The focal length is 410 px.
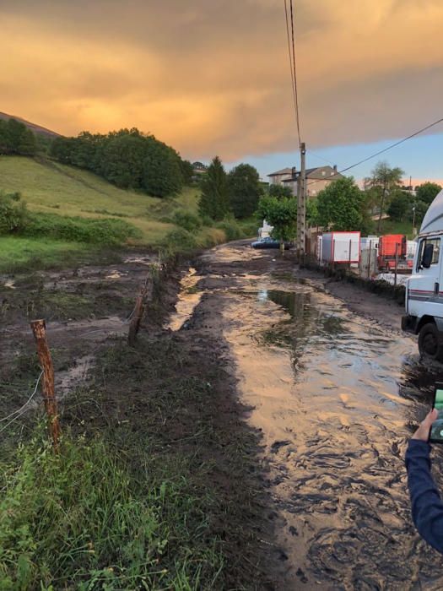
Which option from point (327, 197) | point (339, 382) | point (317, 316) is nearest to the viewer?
point (339, 382)

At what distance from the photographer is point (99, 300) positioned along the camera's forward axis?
1510cm

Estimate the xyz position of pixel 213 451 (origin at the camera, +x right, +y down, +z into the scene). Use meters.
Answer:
(-0.11, 2.08, 5.49)

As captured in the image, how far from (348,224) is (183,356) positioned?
56.0 metres

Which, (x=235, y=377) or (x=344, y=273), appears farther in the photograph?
(x=344, y=273)

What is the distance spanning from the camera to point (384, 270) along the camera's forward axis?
25.9 meters

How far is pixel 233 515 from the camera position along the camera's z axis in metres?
4.18

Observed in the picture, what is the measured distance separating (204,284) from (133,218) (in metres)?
34.4

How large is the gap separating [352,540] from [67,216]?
132 ft

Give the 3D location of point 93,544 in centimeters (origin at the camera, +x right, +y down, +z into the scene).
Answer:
(-99, 193, 318)

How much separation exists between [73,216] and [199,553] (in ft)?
134

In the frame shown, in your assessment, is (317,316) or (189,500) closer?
(189,500)

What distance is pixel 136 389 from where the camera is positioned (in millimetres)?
7074

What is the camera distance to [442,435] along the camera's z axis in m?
2.23

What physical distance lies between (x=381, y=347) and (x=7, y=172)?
254 feet

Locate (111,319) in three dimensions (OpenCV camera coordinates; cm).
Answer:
(-353, 77, 1322)

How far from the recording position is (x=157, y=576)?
3076 millimetres

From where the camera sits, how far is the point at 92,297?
15.7 meters

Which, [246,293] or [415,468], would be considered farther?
[246,293]

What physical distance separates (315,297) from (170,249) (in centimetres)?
2020

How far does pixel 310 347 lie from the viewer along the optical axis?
1131 centimetres

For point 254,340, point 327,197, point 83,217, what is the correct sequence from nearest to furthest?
point 254,340
point 83,217
point 327,197

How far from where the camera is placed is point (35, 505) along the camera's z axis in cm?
338
